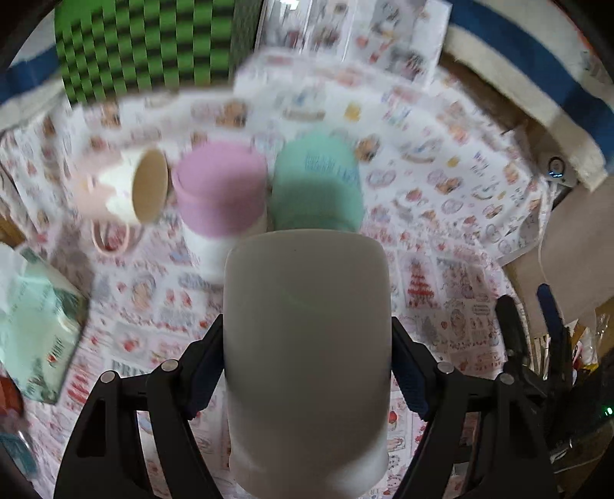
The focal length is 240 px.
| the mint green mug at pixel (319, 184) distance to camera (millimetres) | 182 |
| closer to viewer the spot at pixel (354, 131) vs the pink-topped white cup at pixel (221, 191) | pink-topped white cup at pixel (221, 191) |
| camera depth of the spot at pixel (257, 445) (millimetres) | 68 |
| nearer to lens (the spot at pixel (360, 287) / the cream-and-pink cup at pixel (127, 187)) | spot at pixel (360, 287) |
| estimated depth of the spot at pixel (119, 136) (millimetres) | 165 |
